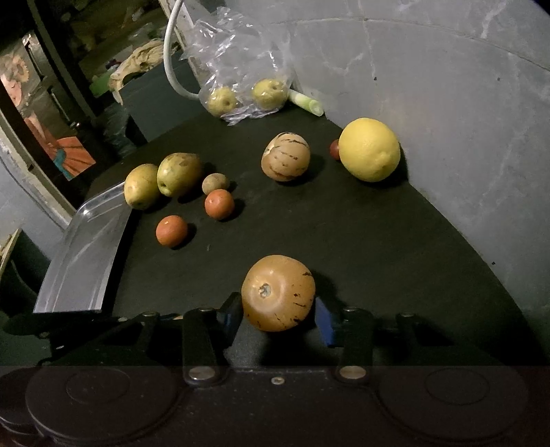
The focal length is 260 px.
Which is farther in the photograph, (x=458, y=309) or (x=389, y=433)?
(x=458, y=309)

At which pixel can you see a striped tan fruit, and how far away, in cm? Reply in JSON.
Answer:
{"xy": [286, 156], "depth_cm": 22.9}

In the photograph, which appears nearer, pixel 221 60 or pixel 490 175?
pixel 490 175

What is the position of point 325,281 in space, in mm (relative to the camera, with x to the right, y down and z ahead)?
(34, 33, 183)

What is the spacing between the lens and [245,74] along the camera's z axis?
350 millimetres

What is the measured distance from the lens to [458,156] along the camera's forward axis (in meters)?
0.14

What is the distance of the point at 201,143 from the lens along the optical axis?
393 mm

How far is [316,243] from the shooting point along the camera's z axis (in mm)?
206

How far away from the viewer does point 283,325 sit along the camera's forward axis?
0.13 meters

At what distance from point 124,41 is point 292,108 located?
190.8 centimetres

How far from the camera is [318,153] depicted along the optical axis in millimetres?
282

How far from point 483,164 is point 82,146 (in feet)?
6.16

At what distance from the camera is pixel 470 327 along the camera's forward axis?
0.13 m

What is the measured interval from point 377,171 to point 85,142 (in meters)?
1.76

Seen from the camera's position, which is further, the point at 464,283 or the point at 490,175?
the point at 464,283

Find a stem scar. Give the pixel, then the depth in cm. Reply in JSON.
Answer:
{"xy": [264, 291], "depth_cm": 13.5}

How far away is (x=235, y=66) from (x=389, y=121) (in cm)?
27.6

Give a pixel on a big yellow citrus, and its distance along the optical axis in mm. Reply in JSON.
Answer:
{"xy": [370, 150], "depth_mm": 193}

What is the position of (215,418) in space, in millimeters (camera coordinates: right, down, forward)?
(-12, 36, 40)

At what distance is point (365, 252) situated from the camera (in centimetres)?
18.7
